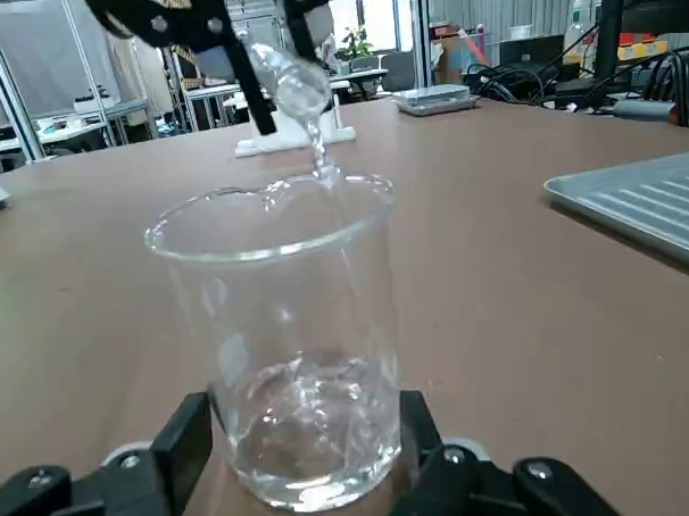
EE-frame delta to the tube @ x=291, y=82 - Left: 1.4 cm, up: 13.3 cm, forward: 9.4 cm.
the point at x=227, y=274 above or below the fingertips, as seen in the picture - Above.
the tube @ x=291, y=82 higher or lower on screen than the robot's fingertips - Higher.
